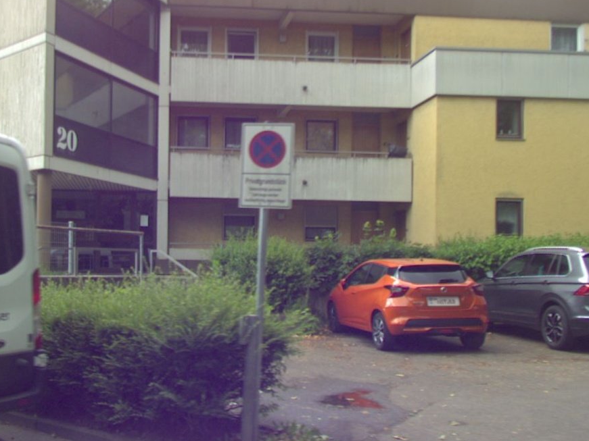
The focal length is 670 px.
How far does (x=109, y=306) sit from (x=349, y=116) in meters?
17.7

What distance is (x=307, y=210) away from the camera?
21.6m

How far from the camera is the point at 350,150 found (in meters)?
22.0

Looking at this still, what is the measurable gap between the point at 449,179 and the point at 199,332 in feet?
50.7

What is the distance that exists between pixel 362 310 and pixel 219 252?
353 centimetres

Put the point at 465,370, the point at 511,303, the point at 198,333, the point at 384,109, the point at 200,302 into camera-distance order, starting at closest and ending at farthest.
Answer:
1. the point at 198,333
2. the point at 200,302
3. the point at 465,370
4. the point at 511,303
5. the point at 384,109

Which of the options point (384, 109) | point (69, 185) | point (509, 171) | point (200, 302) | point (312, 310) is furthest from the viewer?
point (384, 109)

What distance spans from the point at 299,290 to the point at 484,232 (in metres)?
7.86

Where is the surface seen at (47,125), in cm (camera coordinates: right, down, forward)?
(-167, -63, 440)

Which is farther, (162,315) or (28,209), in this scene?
(162,315)

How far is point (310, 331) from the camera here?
5.62 m

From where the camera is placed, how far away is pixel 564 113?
66.5 feet

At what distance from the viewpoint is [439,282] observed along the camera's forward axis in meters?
10.9

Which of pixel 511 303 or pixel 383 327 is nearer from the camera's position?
pixel 383 327

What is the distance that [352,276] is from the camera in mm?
13357

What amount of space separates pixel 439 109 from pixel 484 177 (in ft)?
7.25

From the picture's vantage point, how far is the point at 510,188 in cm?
1972

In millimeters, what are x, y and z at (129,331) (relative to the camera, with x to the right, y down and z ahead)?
(-1296, 844, 5128)

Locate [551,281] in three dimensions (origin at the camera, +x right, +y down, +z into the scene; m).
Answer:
(4.08, 0.99, 11.67)

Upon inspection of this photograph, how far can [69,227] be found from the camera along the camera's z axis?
4475 mm

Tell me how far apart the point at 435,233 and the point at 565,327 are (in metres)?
8.07

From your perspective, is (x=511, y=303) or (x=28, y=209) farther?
(x=511, y=303)

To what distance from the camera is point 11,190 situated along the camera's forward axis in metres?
4.10
